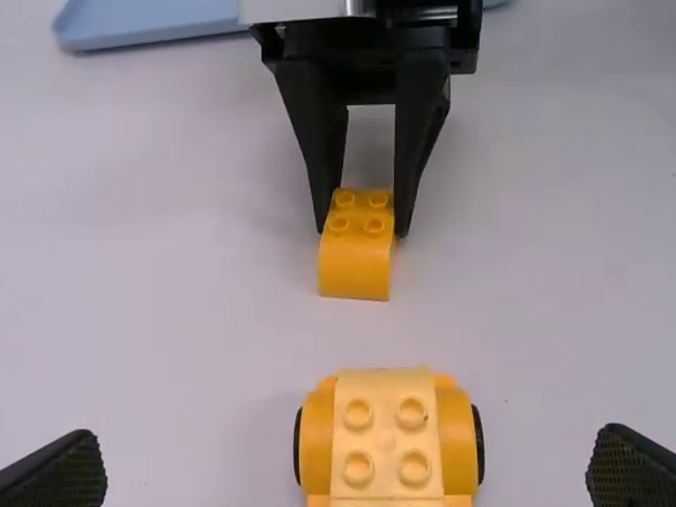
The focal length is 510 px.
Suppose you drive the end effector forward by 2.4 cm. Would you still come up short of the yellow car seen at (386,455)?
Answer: Yes.
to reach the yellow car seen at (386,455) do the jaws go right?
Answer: Yes.
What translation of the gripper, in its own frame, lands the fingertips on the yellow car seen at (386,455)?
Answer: 1.1 cm right; 3.9 cm down; 3.7 cm forward.
